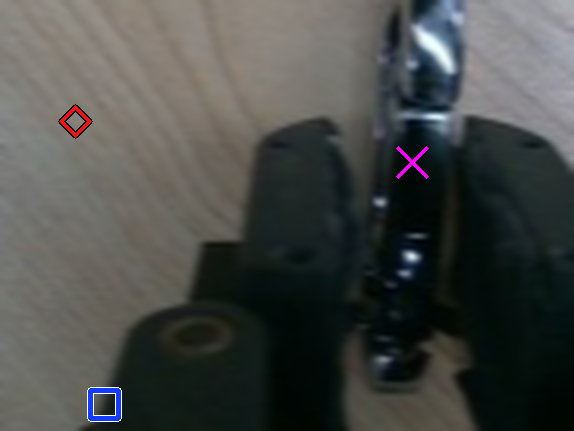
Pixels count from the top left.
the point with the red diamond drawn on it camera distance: 0.113 m.
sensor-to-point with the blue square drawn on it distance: 0.063 m.
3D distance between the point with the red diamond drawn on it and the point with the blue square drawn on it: 0.057 m.
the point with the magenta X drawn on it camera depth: 0.086 m.
